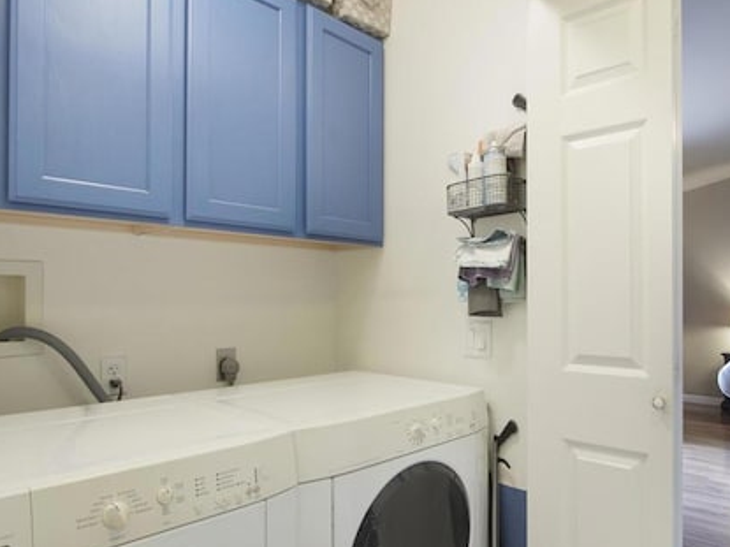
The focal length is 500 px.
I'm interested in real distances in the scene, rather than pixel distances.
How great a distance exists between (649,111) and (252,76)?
3.86 ft

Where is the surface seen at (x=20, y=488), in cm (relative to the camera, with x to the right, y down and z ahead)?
(-50, 32, 81)

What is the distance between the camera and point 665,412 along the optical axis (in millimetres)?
1097

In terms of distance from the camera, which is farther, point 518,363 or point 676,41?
point 518,363

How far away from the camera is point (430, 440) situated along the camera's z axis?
135 centimetres

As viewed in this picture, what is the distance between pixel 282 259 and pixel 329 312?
320 millimetres

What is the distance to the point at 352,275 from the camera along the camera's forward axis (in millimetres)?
2188

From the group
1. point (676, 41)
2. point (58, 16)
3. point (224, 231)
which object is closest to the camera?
point (676, 41)

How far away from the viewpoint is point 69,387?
1623mm

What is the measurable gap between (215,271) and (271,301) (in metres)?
0.25

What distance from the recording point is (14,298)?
62.3 inches

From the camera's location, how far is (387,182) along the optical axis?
2022mm

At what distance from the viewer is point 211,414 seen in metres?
1.32

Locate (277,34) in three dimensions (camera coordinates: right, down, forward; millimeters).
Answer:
(-268, -769, 1736)

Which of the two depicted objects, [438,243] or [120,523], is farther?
[438,243]

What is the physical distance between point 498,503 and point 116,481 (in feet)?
3.89

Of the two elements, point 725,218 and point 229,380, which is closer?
point 229,380

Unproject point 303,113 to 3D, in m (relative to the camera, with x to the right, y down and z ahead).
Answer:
(-0.19, -0.54, 1.79)

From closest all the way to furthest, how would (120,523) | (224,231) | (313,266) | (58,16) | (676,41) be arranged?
(120,523), (676,41), (58,16), (224,231), (313,266)

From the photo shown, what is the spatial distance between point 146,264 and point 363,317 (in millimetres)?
811

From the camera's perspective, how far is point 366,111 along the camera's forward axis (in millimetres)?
1982

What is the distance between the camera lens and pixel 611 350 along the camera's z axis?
120 centimetres

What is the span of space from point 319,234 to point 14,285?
2.85 feet
